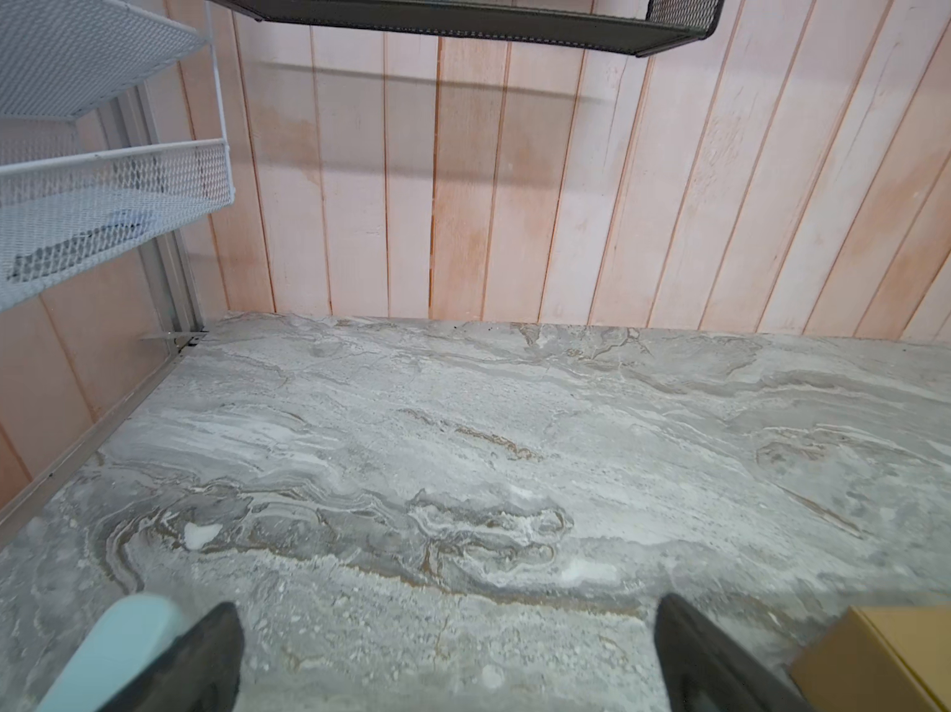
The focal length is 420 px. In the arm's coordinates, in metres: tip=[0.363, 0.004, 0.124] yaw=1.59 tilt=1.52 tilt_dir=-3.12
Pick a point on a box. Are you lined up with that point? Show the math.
Box: at (920, 675)
Where the gripper would land, going straight down: below the image
Gap right in the image ≈ 0.176 m
Gap up in the image ≈ 0.024 m
Image right, in the arm's axes = (cos(yaw), sin(yaw)) = (cos(1.59), sin(1.59)) = (-0.019, 1.000)
Image up, in the arm's axes = (-sin(yaw), cos(yaw)) = (-1.000, -0.019)
Move = gap right × image right + gap up × image up = 0.176 × (-0.019, 1.000) + 0.024 × (-1.000, -0.019) = (-0.027, 0.176) m
Goal = tip + move = (0.363, 0.004) + (-0.027, 0.176) = (0.336, 0.180) m
Distance to move = √((-0.027)² + 0.176²) = 0.178 m
Lined up (within 0.02 m)? 0.178 ≥ 0.02, so no
